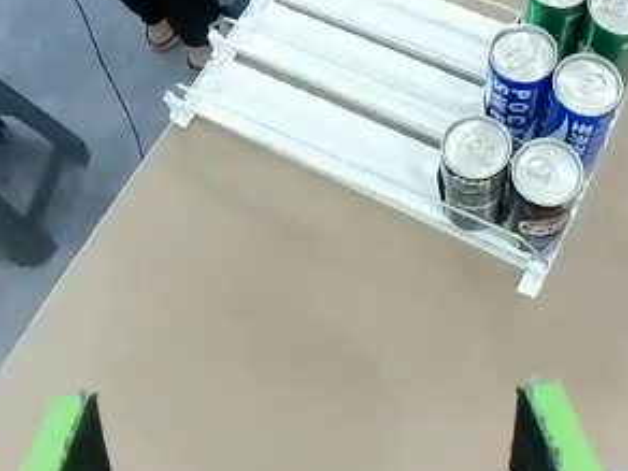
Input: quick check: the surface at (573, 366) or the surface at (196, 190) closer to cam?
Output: surface at (573, 366)
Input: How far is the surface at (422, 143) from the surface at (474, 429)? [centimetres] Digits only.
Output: 25.6
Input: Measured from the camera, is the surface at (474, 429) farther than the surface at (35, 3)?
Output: Nope.
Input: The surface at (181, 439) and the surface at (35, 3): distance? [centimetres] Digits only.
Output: 170.3
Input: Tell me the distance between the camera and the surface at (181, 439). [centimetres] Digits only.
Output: 63.5
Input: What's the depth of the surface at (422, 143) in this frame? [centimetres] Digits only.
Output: 68.8
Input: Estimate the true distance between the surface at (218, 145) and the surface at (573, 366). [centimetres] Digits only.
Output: 37.7
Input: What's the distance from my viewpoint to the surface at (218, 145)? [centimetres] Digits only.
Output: 72.2
